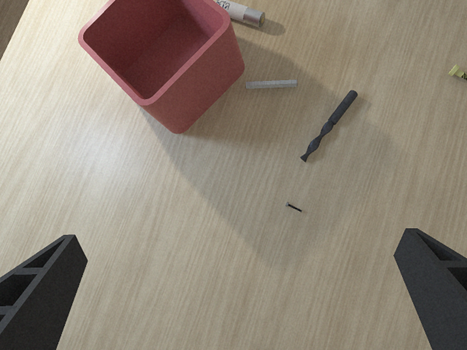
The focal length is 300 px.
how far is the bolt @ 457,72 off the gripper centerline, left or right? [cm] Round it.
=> Right 23 centimeters
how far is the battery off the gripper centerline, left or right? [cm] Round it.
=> Right 1 centimeter
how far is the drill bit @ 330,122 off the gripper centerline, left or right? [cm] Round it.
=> Right 11 centimeters
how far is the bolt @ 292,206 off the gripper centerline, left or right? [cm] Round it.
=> Right 6 centimeters
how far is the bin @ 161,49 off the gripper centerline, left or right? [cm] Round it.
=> Left 10 centimeters
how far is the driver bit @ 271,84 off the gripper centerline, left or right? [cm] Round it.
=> Right 4 centimeters
